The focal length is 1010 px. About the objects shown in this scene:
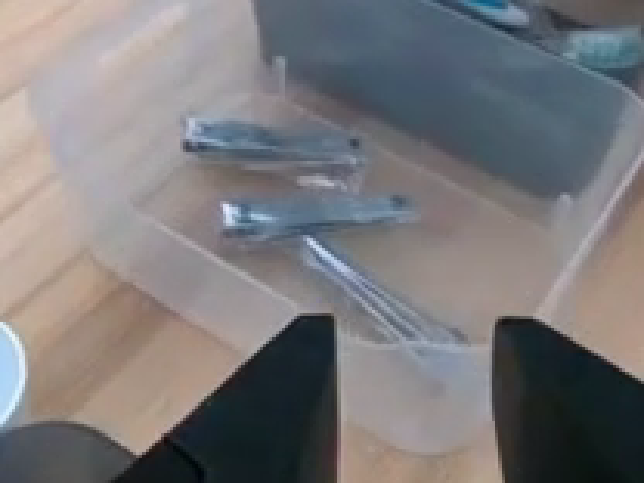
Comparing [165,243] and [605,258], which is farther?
[605,258]

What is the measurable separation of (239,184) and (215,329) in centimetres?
7.9

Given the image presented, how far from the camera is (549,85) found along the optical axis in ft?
1.271

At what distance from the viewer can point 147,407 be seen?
0.367 m

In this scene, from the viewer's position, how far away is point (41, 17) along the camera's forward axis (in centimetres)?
50.3

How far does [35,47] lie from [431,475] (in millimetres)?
285

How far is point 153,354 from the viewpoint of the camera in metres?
0.380

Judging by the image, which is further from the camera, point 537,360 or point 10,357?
point 10,357

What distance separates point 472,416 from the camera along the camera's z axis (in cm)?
34.7

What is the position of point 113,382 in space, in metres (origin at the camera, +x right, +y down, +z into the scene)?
(-0.077, 0.051, 0.372)

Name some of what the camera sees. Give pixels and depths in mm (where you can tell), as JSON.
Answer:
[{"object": "clear tray", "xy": [168, 270]}, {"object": "grey tray", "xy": [447, 63], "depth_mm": 413}]

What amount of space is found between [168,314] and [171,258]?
0.036 metres

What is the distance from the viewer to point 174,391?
37.1 centimetres

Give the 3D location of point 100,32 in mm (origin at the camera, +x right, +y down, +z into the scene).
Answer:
(-87, -82, 391)

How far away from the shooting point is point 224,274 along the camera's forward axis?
0.348 m

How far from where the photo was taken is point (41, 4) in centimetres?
51.1

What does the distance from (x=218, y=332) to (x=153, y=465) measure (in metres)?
0.314

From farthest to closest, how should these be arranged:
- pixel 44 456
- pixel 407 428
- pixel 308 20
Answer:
pixel 308 20 → pixel 407 428 → pixel 44 456
